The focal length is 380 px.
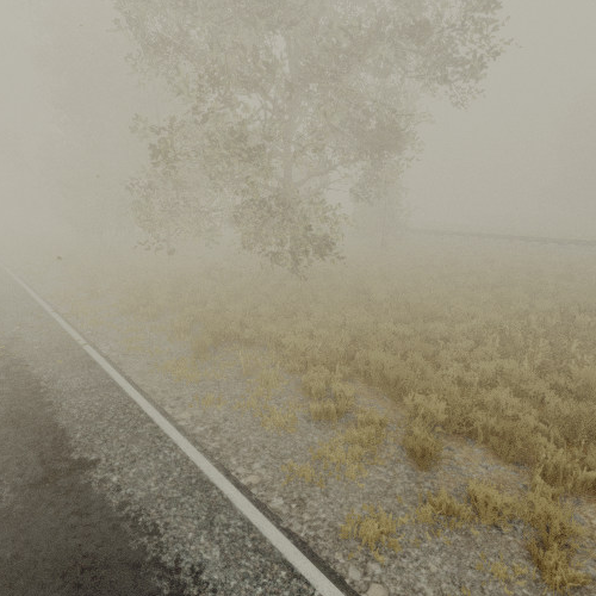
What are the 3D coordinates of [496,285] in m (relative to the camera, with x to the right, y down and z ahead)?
(7.95, -0.52, 15.48)

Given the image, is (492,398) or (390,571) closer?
(390,571)

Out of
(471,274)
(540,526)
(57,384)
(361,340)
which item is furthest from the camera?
(471,274)

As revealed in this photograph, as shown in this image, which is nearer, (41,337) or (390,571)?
(390,571)

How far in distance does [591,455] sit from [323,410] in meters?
3.79

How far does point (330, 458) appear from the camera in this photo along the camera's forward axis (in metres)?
5.59

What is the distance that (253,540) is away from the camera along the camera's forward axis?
415 centimetres

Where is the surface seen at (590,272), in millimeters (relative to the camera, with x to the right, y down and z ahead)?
(12983, -1163, 17184)

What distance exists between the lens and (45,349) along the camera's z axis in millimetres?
8804

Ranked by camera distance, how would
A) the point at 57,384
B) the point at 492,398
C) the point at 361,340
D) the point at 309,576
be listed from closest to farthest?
the point at 309,576 → the point at 492,398 → the point at 57,384 → the point at 361,340

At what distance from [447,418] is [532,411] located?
1.57 metres

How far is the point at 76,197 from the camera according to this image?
75.4 feet

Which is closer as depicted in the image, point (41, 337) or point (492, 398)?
point (492, 398)

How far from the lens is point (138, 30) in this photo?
9.74 meters

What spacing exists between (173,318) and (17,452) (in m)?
6.53

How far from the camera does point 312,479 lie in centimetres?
526

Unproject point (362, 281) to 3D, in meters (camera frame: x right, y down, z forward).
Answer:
(2.39, -0.61, 14.19)

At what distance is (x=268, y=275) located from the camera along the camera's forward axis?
15915mm

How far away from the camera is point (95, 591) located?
3532mm

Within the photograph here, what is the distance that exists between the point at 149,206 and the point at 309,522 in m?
12.6

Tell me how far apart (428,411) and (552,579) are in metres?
2.46

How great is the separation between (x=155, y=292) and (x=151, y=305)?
1.98ft

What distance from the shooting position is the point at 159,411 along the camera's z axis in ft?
21.4
